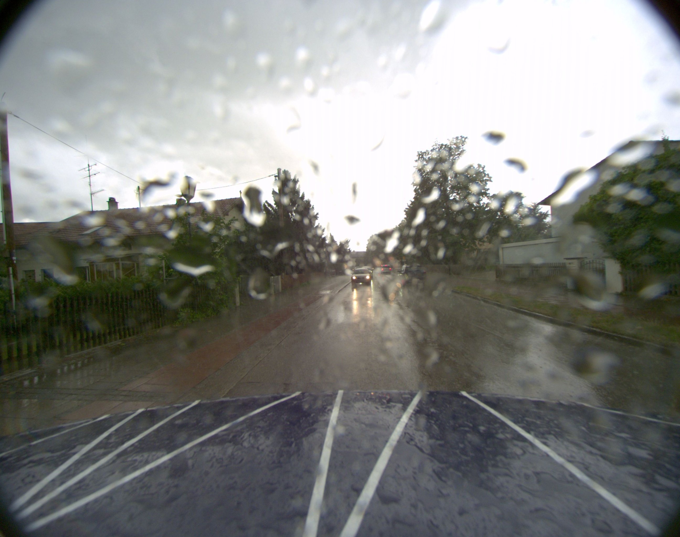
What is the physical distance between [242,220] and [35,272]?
1375cm

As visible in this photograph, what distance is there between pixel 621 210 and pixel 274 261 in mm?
14824

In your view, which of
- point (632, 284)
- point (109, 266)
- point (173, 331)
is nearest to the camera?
point (173, 331)

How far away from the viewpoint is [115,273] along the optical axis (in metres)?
14.3

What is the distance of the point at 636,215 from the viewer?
300 inches

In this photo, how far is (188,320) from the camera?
6.74 meters

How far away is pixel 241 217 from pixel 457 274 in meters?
20.2

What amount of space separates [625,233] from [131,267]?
2361cm

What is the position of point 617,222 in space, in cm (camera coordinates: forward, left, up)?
(786, -910, 160)

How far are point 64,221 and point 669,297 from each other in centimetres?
3394

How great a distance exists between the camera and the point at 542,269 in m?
11.6

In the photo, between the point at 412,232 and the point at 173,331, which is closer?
the point at 173,331

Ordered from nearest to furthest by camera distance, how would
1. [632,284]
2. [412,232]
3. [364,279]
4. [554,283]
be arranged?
[632,284], [554,283], [364,279], [412,232]

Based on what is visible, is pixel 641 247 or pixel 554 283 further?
pixel 554 283

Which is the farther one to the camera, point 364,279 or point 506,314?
point 364,279

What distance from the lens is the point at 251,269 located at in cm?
1488

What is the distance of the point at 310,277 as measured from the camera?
2286 cm

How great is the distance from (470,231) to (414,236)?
6920 mm

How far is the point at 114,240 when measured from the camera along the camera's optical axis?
1485 centimetres

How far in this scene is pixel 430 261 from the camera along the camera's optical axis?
3383cm

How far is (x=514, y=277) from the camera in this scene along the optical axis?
45.5ft

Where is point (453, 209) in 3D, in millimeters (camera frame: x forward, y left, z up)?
(29316, -13786, 7584)

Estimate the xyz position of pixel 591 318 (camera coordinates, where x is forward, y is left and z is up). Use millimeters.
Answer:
(6140, -6425, -1207)
